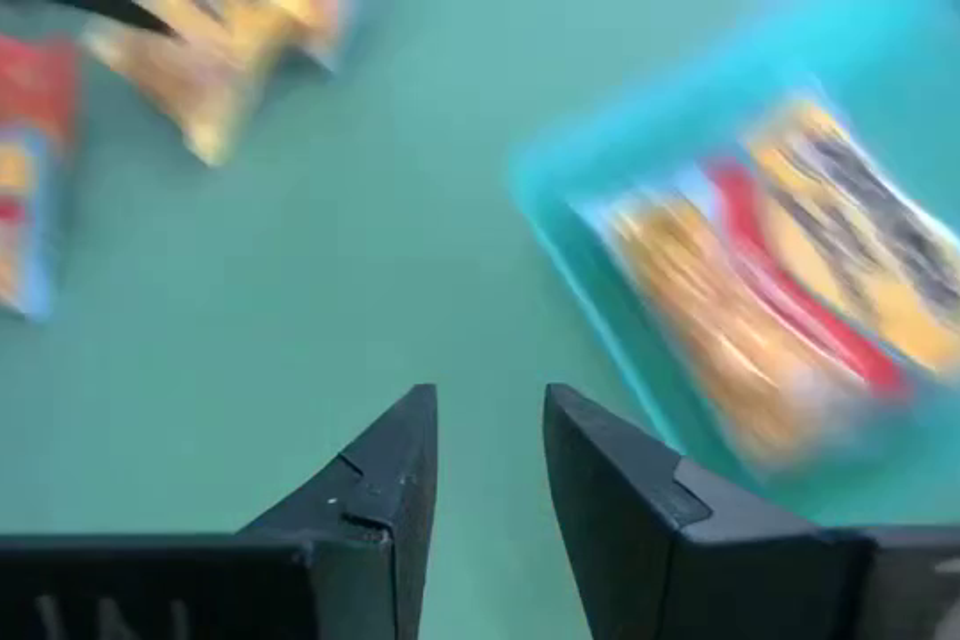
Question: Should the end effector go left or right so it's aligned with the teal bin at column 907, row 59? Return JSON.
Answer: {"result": "right"}

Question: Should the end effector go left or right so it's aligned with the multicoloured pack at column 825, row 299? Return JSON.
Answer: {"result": "right"}

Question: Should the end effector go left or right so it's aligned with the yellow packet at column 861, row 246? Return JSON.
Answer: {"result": "right"}

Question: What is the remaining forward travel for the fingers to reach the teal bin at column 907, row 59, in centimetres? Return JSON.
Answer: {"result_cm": 22.1}

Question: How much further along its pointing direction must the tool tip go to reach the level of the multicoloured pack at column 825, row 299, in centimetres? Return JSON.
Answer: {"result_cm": 12.1}

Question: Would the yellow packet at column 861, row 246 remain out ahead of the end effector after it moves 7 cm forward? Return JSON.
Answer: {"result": true}

